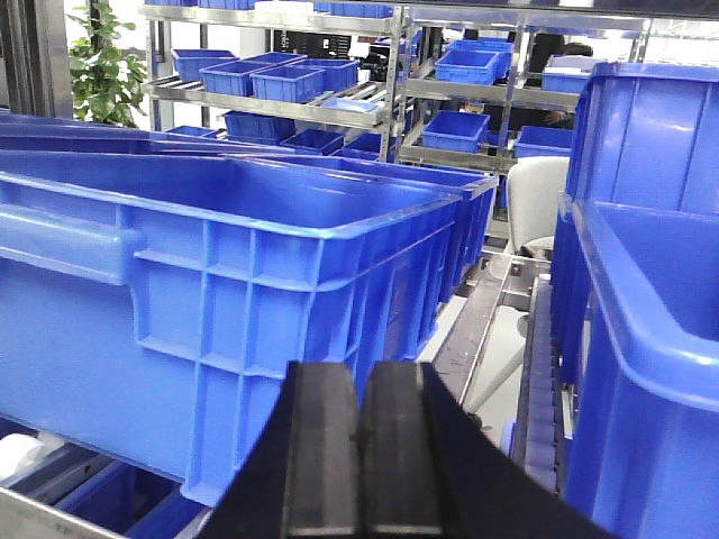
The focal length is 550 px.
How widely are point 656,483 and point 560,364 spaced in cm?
38.7

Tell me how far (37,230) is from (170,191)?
1.075 ft

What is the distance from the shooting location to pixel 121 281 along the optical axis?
27.9cm

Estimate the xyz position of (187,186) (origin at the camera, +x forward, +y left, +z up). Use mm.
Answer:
(632, 199, 71)

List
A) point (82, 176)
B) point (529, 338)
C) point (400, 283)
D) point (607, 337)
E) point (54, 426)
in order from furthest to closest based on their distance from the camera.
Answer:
point (529, 338), point (82, 176), point (400, 283), point (54, 426), point (607, 337)

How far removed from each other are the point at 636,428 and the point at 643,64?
1.496 feet

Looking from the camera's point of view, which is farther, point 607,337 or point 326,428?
point 607,337

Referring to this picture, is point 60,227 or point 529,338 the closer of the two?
point 60,227

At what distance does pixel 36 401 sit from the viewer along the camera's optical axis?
0.35 metres

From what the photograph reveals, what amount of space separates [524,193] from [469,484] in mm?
1618

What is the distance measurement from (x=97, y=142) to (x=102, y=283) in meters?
0.45

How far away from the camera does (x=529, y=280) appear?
109.1cm

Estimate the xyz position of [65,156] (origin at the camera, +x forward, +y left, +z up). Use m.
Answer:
(0.457, 0.242, 0.076)

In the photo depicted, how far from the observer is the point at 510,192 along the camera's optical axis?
1.63 meters

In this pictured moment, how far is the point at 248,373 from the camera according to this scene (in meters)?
0.28

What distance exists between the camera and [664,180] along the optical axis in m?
0.58

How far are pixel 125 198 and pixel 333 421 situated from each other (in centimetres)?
22.4

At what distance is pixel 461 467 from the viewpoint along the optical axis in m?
0.08

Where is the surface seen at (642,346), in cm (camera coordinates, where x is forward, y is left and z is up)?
(18.1, -9.0, -3.1)

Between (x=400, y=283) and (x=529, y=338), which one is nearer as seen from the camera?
(x=400, y=283)

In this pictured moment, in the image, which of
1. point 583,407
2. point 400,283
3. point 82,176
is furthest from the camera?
point 82,176

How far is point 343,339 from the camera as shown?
31.5 centimetres

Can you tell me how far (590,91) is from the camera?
2.074 ft
